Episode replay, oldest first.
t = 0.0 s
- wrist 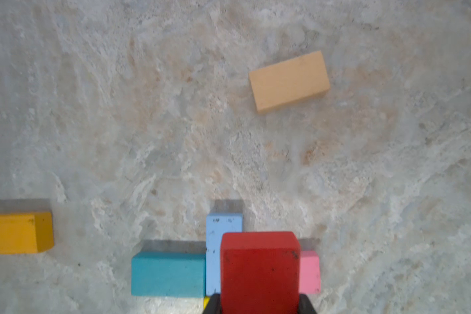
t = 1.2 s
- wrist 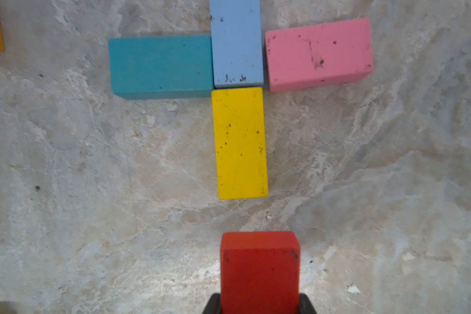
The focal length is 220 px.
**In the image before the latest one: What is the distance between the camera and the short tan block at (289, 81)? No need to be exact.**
About 175 mm.

